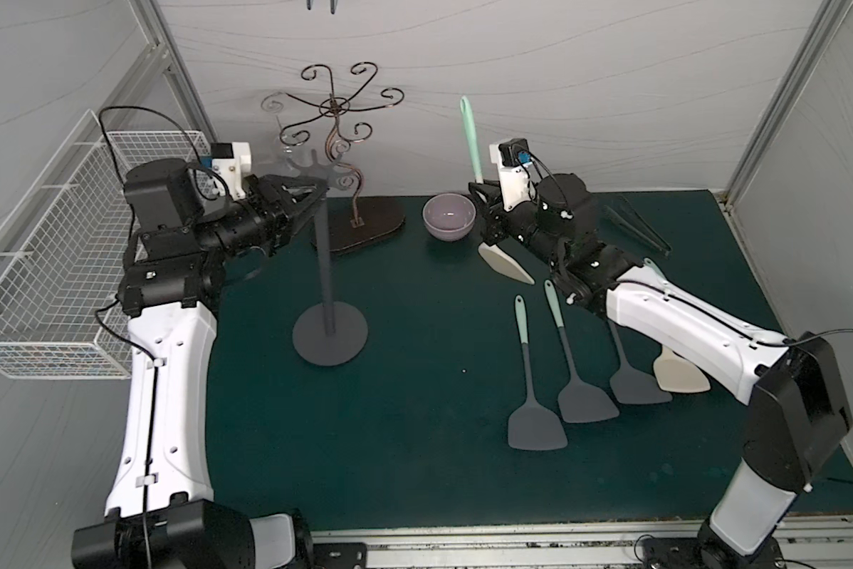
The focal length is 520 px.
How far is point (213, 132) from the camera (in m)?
1.107
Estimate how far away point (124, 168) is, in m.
0.816
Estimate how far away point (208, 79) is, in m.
1.013
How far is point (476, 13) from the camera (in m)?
0.923
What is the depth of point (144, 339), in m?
0.463
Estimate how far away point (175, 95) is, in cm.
101.4
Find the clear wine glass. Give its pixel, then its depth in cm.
(273, 103), 93.7 cm
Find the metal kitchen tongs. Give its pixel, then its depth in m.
(666, 248), 1.143 m
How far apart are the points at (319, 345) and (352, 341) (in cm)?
6.2
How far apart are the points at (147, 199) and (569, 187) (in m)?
0.447
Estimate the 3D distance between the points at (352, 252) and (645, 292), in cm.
68.9
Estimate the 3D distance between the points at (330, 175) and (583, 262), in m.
0.351
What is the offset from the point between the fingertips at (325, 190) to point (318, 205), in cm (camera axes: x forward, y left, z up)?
0.1, 0.9, -2.0
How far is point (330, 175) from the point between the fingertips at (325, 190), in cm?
2.3
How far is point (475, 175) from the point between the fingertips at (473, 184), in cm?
2.4
